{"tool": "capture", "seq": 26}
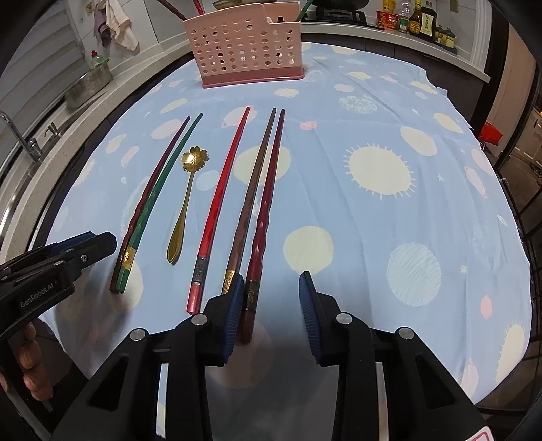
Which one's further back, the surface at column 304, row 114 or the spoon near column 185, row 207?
the surface at column 304, row 114

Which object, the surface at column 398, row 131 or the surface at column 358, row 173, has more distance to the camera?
the surface at column 398, row 131

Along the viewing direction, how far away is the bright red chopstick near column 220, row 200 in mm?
around 165 mm

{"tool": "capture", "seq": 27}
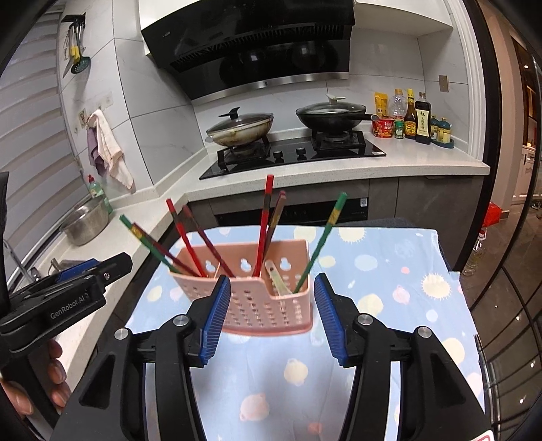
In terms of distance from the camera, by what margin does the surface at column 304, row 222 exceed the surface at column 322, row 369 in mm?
around 554 mm

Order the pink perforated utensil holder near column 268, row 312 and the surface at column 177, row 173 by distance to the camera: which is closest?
the pink perforated utensil holder near column 268, row 312

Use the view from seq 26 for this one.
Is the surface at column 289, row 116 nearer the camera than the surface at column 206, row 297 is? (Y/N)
N

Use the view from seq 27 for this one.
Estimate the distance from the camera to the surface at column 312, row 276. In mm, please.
around 395 mm

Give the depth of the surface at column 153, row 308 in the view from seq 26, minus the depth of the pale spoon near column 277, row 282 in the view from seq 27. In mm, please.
-172 mm

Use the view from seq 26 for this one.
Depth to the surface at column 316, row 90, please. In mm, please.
around 250 mm

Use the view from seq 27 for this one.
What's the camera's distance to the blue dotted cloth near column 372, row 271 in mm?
around 371 mm

